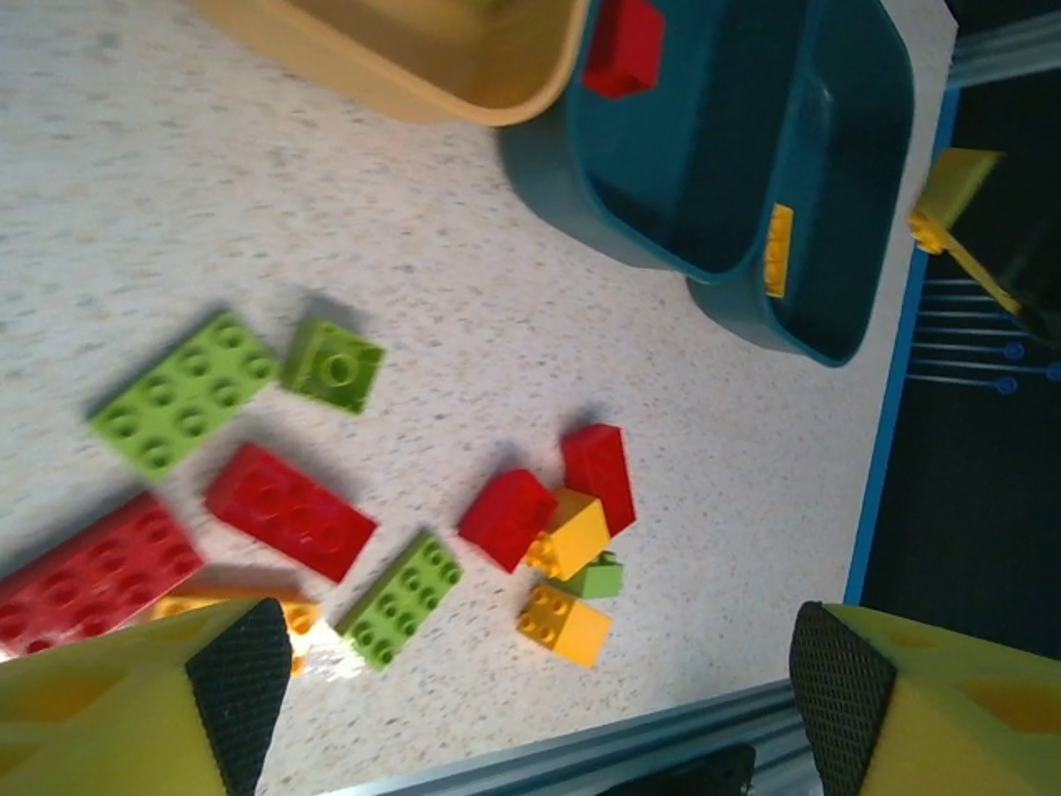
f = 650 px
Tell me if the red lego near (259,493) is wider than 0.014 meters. Yes
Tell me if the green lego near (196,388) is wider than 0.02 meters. Yes
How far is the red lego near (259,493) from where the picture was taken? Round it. 0.25 meters
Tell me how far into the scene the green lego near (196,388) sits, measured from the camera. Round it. 0.24 meters
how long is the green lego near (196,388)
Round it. 0.06 meters
